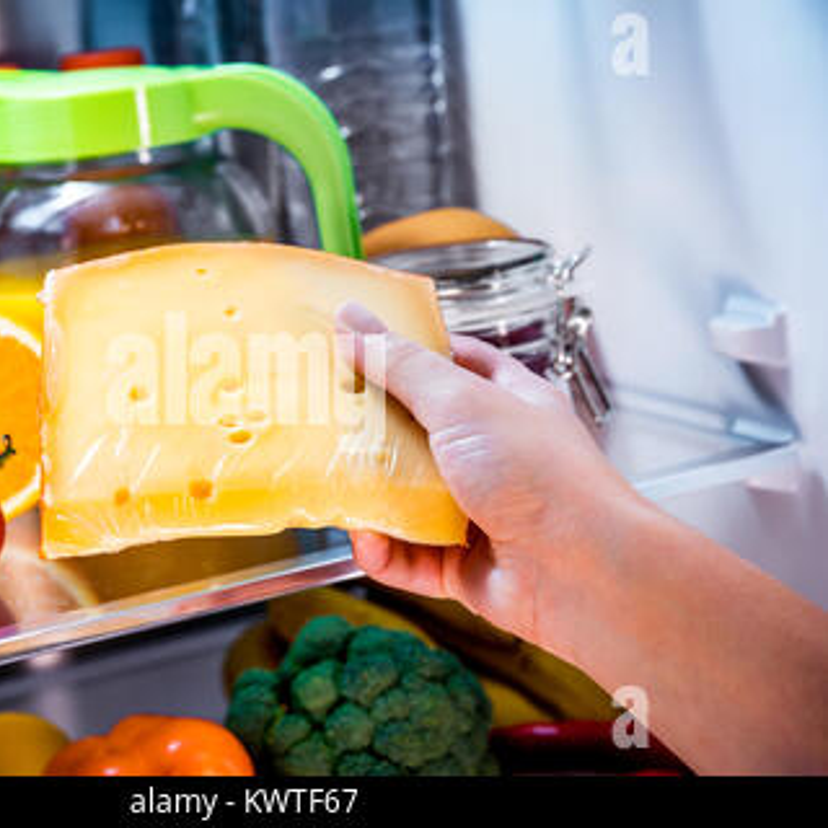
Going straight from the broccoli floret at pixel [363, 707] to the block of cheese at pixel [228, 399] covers 0.251 m.
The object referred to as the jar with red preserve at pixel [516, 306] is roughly 0.112 m long.
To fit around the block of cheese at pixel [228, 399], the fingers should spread 0.140 m.
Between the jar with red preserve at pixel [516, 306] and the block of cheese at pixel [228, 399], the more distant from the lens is the jar with red preserve.
